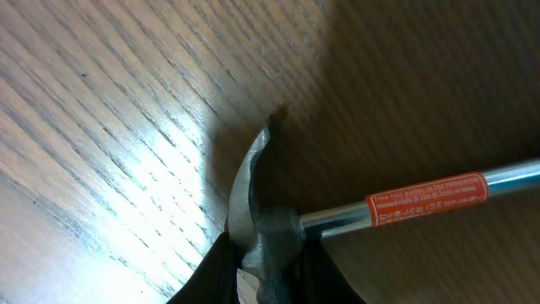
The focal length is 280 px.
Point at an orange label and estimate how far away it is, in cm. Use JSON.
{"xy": [426, 200], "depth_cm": 8.3}
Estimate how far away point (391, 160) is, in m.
0.09
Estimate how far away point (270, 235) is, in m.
0.08
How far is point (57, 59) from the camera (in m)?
0.08
